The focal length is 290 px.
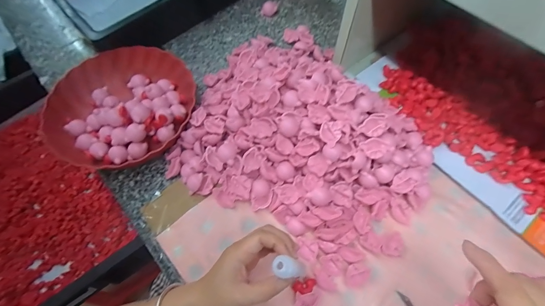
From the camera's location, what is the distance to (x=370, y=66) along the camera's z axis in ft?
1.743

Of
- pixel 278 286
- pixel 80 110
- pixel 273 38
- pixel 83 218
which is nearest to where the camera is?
pixel 278 286

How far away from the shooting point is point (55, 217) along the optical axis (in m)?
0.647

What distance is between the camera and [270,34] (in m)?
0.601

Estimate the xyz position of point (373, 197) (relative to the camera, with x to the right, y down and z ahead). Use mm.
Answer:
(146, 64, 413)

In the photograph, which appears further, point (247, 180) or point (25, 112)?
point (25, 112)

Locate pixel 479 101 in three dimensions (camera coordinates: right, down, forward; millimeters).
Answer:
(336, -84, 465)

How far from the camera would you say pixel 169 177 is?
0.447 metres

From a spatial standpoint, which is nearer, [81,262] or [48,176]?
[81,262]

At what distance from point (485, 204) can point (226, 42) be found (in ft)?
1.756

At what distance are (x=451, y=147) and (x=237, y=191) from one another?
13.40 inches

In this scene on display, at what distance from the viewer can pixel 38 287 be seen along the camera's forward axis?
589 mm

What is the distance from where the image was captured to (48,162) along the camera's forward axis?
27.65 inches

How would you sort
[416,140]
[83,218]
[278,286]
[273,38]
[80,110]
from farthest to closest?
[83,218] → [273,38] → [80,110] → [416,140] → [278,286]

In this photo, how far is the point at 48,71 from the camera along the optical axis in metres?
0.541

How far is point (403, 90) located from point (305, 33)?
9.01 inches

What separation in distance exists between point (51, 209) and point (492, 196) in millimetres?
887

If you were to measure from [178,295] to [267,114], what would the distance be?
26.5 cm

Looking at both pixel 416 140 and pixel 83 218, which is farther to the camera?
pixel 83 218

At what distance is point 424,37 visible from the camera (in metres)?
0.545

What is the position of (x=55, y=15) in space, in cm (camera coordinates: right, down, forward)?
(-45.2, -28.7, 59.6)

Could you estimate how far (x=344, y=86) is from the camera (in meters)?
0.427

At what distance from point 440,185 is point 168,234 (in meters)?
0.414
